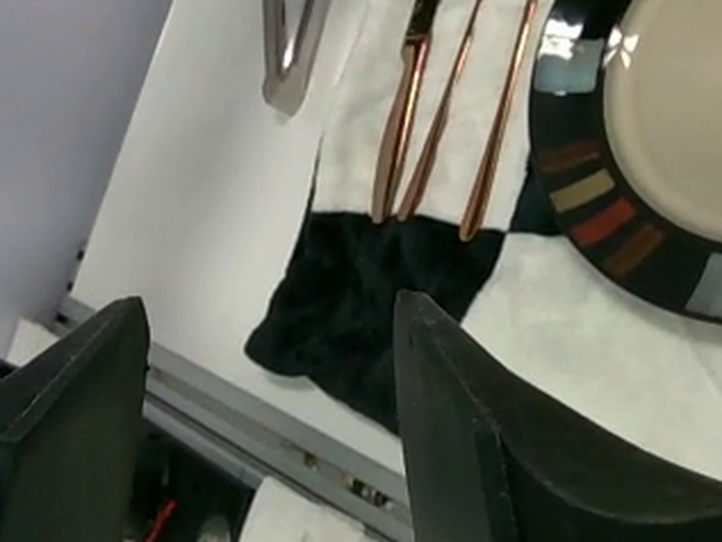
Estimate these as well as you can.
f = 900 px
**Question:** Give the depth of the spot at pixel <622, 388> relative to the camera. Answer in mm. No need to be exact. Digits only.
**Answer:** 372

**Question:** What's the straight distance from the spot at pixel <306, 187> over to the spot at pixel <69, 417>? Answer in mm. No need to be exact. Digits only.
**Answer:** 477

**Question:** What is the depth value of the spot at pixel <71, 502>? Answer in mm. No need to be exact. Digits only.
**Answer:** 101

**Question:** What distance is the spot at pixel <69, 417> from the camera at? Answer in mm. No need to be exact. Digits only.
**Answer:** 100

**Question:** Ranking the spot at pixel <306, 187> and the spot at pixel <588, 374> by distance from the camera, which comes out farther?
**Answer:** spot at pixel <306, 187>

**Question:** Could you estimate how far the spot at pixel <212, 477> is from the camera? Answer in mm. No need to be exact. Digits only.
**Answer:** 558

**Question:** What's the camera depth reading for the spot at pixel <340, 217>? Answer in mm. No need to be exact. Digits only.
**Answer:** 522

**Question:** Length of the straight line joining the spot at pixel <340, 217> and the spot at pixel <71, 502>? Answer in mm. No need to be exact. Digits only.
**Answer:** 425

